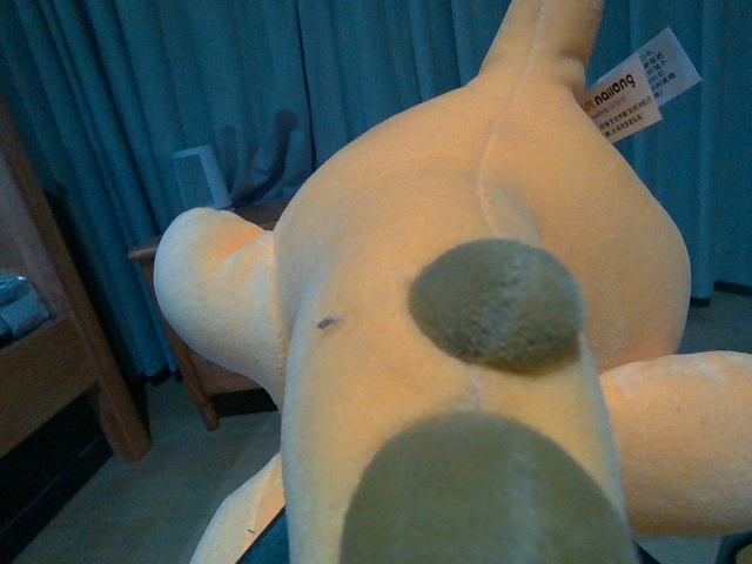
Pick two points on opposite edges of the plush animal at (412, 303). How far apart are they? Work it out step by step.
Actual size ≈ 13.4 cm
Opposite edges: (182, 336), (687, 264)
Size in the image = sqrt((687 - 182)^2 + (336 - 264)^2) = 510 px
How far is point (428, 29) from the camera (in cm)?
108.6
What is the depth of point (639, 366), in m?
0.10
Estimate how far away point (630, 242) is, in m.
0.11
